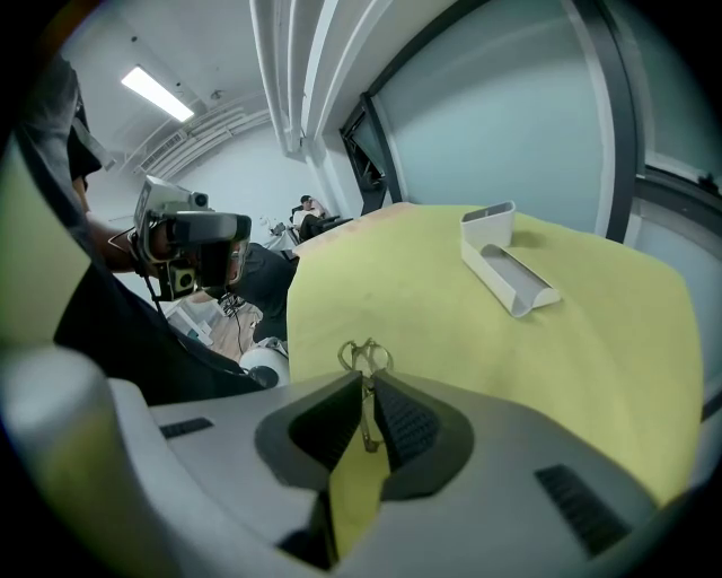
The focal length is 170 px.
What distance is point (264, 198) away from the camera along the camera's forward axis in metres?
2.53

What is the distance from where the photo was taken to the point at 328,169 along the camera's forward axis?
7.435ft

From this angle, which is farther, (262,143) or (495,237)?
(262,143)

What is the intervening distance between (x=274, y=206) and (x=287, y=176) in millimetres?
575

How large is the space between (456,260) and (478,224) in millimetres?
101

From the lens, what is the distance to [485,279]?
0.24m

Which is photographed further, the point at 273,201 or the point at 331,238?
the point at 273,201

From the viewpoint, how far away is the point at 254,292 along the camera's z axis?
0.93m

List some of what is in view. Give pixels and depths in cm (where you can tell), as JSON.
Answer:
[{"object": "glasses", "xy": [363, 358]}, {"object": "yellow-green cloth", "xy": [451, 329], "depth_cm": 21.2}]

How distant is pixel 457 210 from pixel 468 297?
1.725ft

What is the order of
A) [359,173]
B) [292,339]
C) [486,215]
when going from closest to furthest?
[292,339] → [486,215] → [359,173]

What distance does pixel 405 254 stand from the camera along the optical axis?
1.403ft

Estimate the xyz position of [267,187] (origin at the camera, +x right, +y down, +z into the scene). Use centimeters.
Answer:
(-173.3, -174.2, 250.1)

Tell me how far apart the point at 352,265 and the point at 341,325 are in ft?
0.74

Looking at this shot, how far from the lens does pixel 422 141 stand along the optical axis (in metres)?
1.02

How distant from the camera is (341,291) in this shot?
38.2cm

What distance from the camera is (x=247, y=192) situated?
2.39 metres

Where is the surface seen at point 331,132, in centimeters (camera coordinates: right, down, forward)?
(-48.5, -213.1, 184.4)
